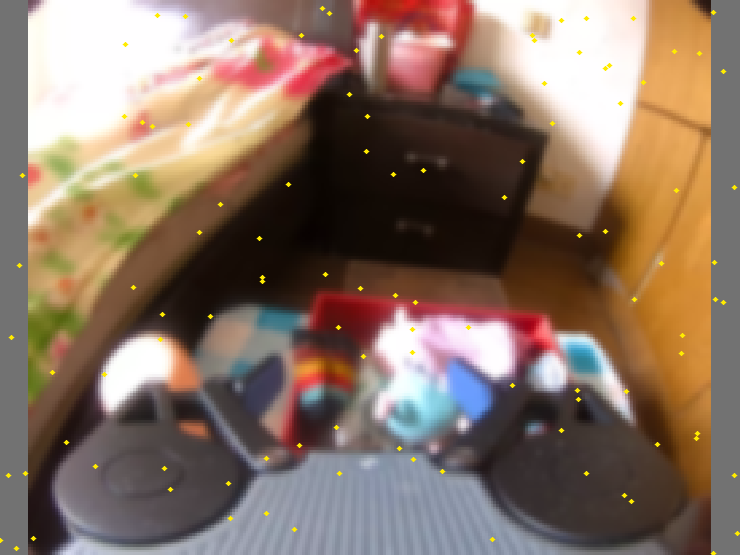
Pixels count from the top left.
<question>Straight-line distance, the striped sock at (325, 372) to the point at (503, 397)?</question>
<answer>19.1 cm</answer>
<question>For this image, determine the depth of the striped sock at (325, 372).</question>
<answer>25.6 cm</answer>
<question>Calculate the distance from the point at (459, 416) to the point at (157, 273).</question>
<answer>36.2 cm</answer>
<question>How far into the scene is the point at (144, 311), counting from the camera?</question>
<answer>31.6 cm</answer>
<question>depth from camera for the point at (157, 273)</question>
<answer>32.7 cm</answer>
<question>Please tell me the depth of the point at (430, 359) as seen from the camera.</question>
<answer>25.0 cm</answer>
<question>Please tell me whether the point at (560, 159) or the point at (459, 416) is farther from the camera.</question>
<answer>The point at (560, 159)</answer>
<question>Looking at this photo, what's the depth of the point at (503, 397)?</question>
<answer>8.5 cm</answer>
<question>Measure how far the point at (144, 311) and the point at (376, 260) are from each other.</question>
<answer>66.6 cm</answer>
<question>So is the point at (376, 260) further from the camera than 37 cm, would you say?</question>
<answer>Yes</answer>
